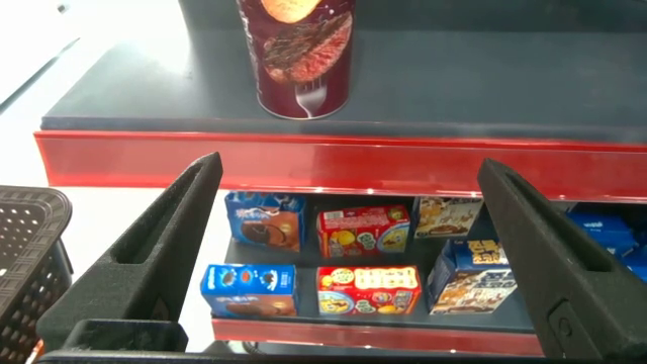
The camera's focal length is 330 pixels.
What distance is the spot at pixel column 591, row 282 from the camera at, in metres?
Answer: 0.073 m
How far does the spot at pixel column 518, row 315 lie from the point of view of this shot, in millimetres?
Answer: 484 mm
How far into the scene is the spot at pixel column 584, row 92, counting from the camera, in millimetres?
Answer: 232 mm
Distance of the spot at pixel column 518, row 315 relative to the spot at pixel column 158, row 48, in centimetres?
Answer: 56.9 cm
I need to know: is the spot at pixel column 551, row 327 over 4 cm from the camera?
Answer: yes
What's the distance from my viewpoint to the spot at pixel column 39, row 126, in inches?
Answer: 8.6 in
